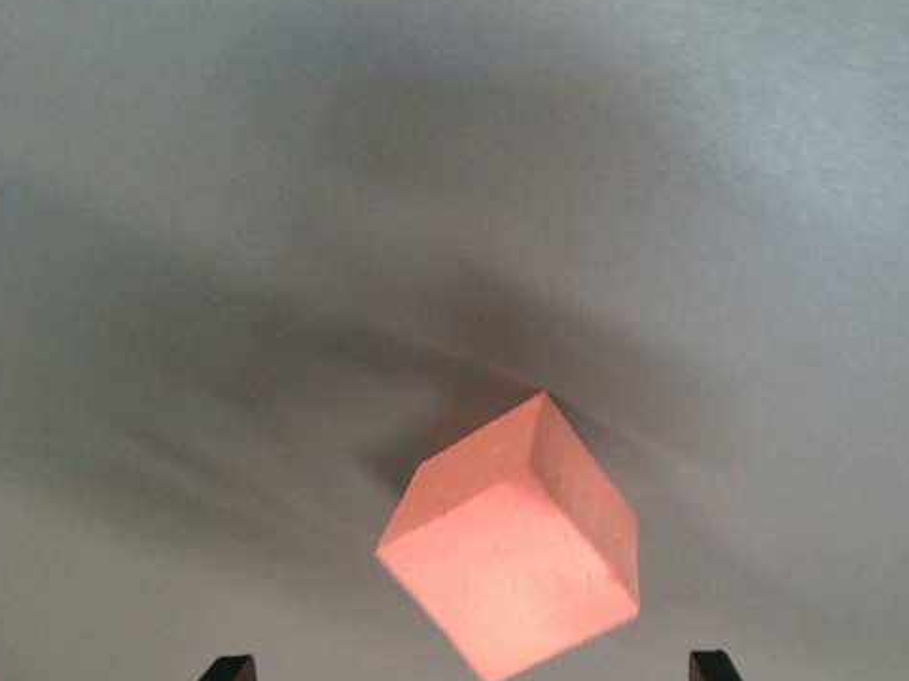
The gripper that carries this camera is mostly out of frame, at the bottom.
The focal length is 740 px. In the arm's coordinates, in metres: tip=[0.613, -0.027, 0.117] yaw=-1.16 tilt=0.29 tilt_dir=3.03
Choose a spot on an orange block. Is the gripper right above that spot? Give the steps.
Orange block: pixel (508, 538)
Going straight down, the gripper lands at: (509, 547)
Gap right in the image: about -0.001 m
Gap up in the image: about 0.004 m
Image right, in the arm's axes = (cos(yaw), sin(yaw)) = (cos(-1.16), sin(-1.16)) = (0.399, -0.917)
Image up, in the arm's axes = (-sin(yaw), cos(yaw)) = (0.917, 0.399)
Move = gap right * image right + gap up * image up = -0.001 * (0.399, -0.917) + 0.004 * (0.917, 0.399) = (0.003, 0.003) m
Goal = tip + move = (0.613, -0.027) + (0.003, 0.003) = (0.616, -0.024) m
Distance to move = sqrt(0.003^2 + 0.003^2) = 0.004 m
Lined up (within 0.02 m)? 0.004 < 0.02, so yes
